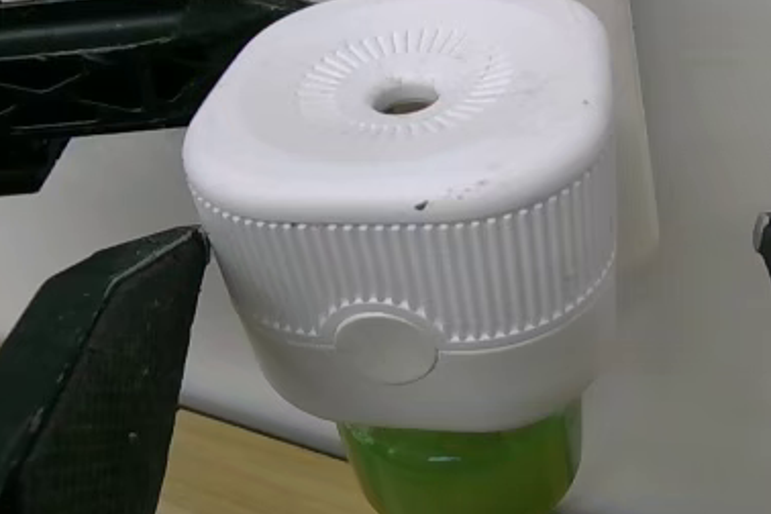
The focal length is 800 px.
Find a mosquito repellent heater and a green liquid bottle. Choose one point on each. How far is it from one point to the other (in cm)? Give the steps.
Mosquito repellent heater: pixel (408, 198), depth ~ 8.6 cm
Green liquid bottle: pixel (461, 472), depth ~ 11.5 cm
Offset in the image plane ~ 4.2 cm
Depth offset = 11.5 - 8.6 = 2.9 cm
Straight-line distance = sqrt(offset in the image plane**2 + depth offset**2) = sqrt(4.2**2 + 2.9**2) = 5.1 cm
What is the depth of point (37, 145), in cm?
14.4
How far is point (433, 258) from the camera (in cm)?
8.8
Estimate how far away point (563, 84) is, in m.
0.097
